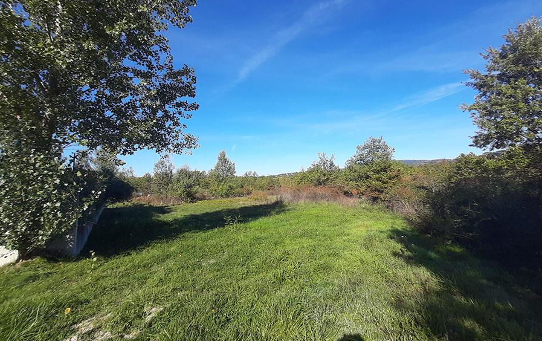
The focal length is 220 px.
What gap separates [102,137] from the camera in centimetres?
529

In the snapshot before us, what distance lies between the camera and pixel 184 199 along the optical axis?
23382 mm

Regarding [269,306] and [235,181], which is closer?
[269,306]

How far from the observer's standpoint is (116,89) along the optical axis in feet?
18.3

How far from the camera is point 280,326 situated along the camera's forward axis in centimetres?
267

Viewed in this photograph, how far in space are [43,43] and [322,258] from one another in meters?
7.21

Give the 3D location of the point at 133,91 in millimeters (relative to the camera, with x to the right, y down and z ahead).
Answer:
(-3781, -2180, 6008)

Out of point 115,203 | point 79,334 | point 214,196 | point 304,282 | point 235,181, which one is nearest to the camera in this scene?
point 79,334

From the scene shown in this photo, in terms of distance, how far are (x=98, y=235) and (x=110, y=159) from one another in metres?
3.09

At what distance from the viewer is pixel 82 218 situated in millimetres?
5370

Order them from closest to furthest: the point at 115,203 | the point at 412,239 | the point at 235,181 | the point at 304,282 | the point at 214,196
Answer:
the point at 304,282 → the point at 412,239 → the point at 115,203 → the point at 214,196 → the point at 235,181

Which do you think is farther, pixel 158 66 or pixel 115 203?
pixel 115 203

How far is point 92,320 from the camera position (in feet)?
9.62

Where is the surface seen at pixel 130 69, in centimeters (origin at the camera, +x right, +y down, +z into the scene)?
(-380, -276, 593)

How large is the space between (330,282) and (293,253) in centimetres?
173

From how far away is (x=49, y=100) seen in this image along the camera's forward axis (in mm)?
4656

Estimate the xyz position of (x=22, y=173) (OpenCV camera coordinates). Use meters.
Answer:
(-4.61, 0.05, 4.15)

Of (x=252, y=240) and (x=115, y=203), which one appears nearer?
(x=252, y=240)

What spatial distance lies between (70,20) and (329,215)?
11048 mm

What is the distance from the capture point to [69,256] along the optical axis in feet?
17.2

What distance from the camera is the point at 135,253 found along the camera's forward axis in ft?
18.6

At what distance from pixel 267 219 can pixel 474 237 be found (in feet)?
23.6

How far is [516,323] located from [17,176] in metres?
8.09
